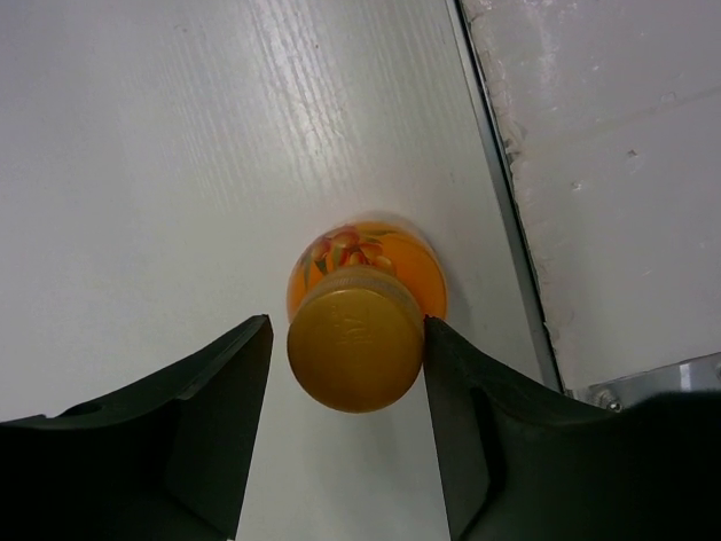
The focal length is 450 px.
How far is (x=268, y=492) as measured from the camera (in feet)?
0.886

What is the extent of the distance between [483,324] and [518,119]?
104 mm

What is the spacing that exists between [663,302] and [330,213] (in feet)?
0.569

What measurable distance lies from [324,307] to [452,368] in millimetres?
38

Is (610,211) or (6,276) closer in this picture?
(610,211)

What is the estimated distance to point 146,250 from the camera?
0.814ft

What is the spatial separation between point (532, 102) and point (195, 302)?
203 millimetres

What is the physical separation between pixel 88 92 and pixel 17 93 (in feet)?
0.132

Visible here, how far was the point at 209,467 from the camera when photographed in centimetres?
9.4

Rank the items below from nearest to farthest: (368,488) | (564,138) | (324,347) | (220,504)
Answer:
(220,504) → (324,347) → (564,138) → (368,488)

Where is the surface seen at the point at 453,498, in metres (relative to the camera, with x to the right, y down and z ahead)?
(0.021, 0.052, 0.102)

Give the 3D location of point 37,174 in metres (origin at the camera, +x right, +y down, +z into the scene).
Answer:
(-0.178, -0.053, 0.246)

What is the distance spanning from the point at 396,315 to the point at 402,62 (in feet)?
0.488

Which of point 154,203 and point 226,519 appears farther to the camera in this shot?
point 154,203

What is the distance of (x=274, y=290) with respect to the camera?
24.5 cm

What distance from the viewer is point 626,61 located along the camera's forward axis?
203mm

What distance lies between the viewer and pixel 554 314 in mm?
229

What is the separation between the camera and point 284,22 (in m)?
0.218

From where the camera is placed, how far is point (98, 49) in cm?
23.0

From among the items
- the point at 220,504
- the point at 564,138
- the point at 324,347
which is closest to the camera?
the point at 220,504

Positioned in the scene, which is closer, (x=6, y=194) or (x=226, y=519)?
(x=226, y=519)

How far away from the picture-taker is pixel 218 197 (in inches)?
9.38

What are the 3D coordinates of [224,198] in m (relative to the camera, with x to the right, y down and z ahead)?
(-0.072, -0.038, 0.238)
